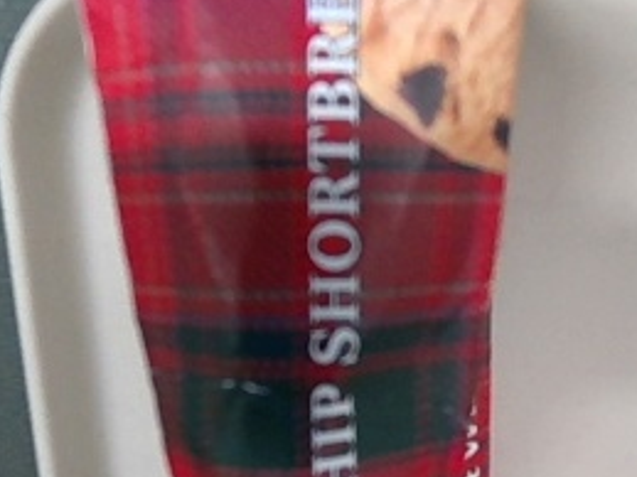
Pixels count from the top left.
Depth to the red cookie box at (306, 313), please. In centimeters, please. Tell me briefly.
Roughly 8.1 centimeters.
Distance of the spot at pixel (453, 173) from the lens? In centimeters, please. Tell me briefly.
Around 8.2 centimeters.
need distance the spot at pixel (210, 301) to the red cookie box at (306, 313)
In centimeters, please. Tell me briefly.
About 0.8 centimeters.
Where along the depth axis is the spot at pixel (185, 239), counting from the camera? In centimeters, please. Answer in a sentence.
I'd estimate 8.2 centimeters.
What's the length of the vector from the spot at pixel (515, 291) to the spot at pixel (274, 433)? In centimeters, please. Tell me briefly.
Straight line: 10.6 centimeters.
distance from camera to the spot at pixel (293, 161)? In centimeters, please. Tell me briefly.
About 7.9 centimeters.
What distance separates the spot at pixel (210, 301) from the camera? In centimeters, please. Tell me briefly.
8.2 centimeters or so.
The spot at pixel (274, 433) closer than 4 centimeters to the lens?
no
